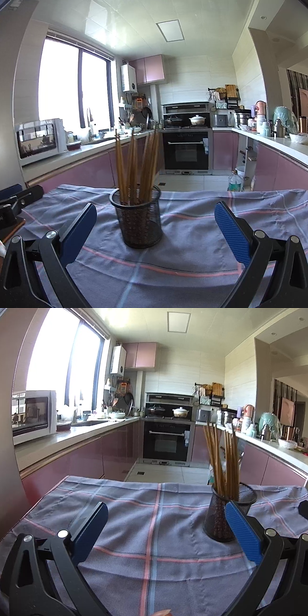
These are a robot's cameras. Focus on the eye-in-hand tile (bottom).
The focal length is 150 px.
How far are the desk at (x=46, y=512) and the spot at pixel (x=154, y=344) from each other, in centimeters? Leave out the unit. 290.5
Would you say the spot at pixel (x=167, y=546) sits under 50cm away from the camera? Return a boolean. True
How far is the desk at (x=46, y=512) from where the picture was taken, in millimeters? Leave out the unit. 250
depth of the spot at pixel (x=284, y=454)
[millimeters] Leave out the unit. 638
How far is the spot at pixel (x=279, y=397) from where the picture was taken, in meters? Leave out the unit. 2.286
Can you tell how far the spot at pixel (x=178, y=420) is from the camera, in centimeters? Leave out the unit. 223.2
